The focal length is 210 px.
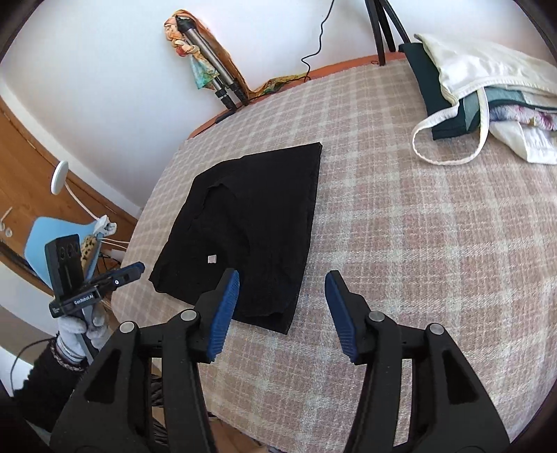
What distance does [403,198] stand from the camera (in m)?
0.160

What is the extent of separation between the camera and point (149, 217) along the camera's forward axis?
466 millimetres

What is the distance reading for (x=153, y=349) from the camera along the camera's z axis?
2.37 inches

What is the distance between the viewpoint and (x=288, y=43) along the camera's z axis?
14.69 inches

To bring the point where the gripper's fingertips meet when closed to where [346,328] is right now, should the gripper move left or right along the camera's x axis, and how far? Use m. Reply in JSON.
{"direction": "right", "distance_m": 0.026}

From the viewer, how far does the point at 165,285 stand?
10.33 inches

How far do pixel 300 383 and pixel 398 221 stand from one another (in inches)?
5.84

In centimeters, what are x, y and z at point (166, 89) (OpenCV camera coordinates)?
(-37.0, -42.6, 53.8)

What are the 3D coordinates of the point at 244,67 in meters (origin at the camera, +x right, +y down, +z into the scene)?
(-0.090, -0.394, 0.449)

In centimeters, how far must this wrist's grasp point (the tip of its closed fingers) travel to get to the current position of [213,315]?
5.9

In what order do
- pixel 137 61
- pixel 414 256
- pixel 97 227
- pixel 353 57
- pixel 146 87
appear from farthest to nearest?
pixel 97 227, pixel 146 87, pixel 137 61, pixel 353 57, pixel 414 256

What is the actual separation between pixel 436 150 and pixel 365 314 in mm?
177

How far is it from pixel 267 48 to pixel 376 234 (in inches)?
19.44

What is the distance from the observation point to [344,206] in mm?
192

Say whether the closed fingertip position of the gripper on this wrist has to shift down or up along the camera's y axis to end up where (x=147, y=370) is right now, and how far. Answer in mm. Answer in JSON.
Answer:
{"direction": "down", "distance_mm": 20}

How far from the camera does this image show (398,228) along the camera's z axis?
0.152 meters

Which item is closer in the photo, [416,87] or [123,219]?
[416,87]

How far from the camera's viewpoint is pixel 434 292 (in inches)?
4.44

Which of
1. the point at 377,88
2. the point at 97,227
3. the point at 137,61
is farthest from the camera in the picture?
the point at 97,227

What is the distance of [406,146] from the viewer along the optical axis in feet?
0.602

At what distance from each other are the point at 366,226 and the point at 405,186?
52 mm

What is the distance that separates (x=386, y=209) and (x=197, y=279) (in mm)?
214

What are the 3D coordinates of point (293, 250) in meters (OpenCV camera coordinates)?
(0.012, 0.026, 0.184)

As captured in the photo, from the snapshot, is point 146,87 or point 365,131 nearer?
point 365,131

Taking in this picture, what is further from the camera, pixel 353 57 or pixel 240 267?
pixel 353 57

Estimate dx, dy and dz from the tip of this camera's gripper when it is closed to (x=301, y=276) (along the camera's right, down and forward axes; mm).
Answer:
(16, 9, 39)

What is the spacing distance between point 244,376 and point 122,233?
1.666 m
